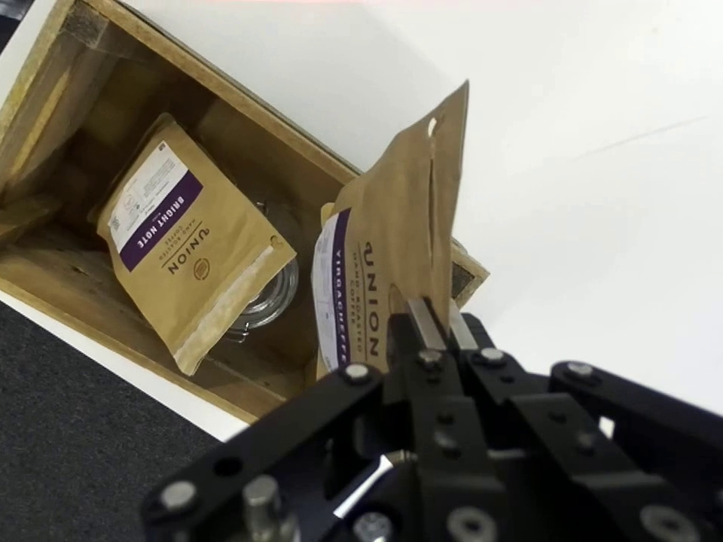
how much farther pixel (704,153) is than pixel (4,113) (centimeters): 22.7
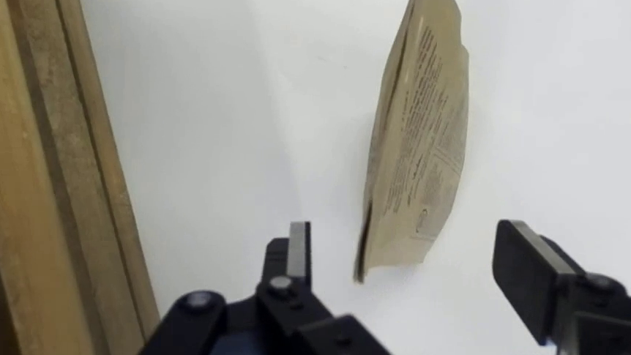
how much farther pixel (337,101) is than the box wall at (2,181) (centimeters): 14.0
